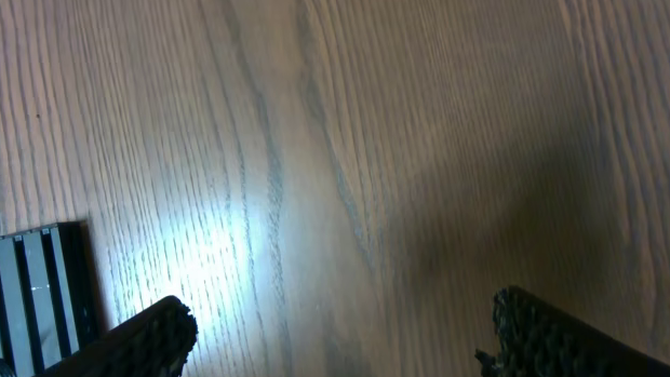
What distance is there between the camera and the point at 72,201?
262mm

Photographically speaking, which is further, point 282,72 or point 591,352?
point 282,72

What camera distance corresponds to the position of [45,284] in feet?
0.79

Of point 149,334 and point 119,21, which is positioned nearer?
point 149,334

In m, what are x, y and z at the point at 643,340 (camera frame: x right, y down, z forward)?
(0.215, 0.106, 0.240)

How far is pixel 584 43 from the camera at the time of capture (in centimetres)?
25.4

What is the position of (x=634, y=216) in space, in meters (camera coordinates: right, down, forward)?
(0.214, 0.020, 0.245)

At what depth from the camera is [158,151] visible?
0.26 meters

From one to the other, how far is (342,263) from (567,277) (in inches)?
6.31

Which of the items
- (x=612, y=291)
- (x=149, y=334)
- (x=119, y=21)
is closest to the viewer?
(x=149, y=334)

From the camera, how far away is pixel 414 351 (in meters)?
0.25

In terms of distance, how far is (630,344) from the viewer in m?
0.24

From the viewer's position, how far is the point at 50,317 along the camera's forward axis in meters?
0.24

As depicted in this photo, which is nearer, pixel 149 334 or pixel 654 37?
pixel 149 334

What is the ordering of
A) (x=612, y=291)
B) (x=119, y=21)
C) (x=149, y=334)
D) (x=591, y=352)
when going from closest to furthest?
(x=591, y=352)
(x=149, y=334)
(x=612, y=291)
(x=119, y=21)

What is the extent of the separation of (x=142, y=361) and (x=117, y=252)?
0.682 feet

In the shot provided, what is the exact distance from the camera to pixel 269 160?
0.847 ft

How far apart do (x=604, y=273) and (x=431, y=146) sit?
0.497ft

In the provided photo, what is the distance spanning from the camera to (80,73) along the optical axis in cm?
26.8

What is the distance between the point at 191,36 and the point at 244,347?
23.4 centimetres

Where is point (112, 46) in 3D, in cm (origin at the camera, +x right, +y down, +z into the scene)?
(-17.0, -10.9, 26.8)

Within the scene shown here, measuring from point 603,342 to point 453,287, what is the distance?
0.618 ft

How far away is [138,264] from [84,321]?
51 mm
